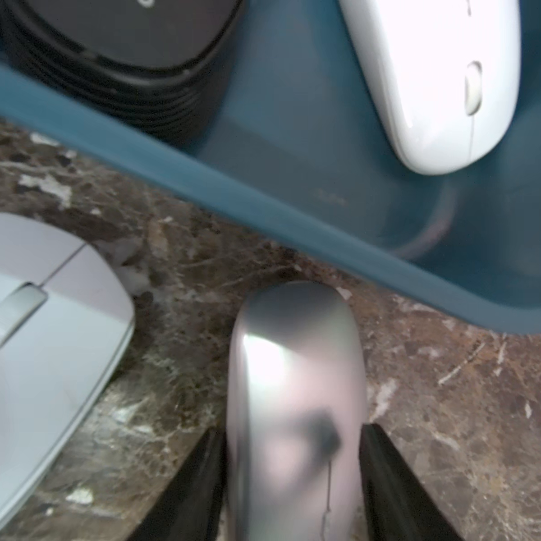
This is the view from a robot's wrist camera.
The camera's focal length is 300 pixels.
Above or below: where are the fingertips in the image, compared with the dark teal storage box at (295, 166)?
below
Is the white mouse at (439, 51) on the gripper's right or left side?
right
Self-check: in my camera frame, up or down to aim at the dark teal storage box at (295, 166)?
up
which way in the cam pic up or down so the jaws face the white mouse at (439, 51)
up
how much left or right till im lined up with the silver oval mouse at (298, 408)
right: 2 mm
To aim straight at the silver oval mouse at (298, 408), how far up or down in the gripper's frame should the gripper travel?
up: 11 mm
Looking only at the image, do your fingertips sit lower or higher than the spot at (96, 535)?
higher
